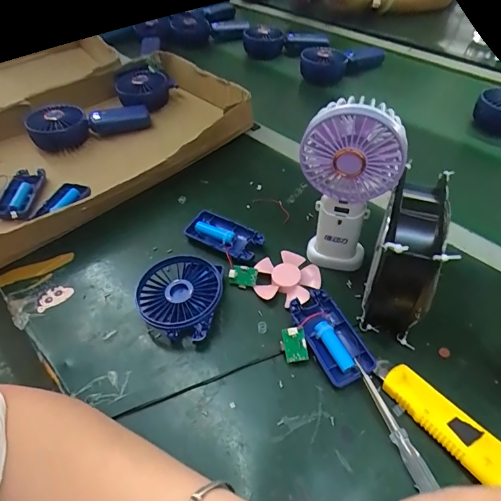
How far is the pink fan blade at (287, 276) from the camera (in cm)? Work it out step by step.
Edge pixels: (253, 286), (321, 286)
Physical size ≈ 7.4 cm
Size in pixels = 321 - 253 = 68 px
Focal length ≈ 390 px
Depth = focal length × physical size / size in pixels = 390 × 7.4 / 68 = 42.4 cm
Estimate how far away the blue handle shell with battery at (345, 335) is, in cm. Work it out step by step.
Edge pixels: (296, 298), (351, 383)
Physical size ≈ 9.6 cm
Size in pixels = √((351 - 296)² + (383 - 298)²) = 101 px
Depth = focal length × physical size / size in pixels = 390 × 9.6 / 101 = 37.1 cm
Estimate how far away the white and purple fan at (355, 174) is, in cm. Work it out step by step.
Edge pixels: (383, 102), (311, 262)
Physical size ≈ 17.2 cm
Size in pixels = √((383 - 311)² + (262 - 102)²) = 175 px
Depth = focal length × physical size / size in pixels = 390 × 17.2 / 175 = 38.3 cm
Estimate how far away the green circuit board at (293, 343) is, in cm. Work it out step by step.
Edge pixels: (289, 327), (297, 362)
Physical size ≈ 3.3 cm
Size in pixels = √((297 - 289)² + (362 - 327)²) = 36 px
Depth = focal length × physical size / size in pixels = 390 × 3.3 / 36 = 35.8 cm
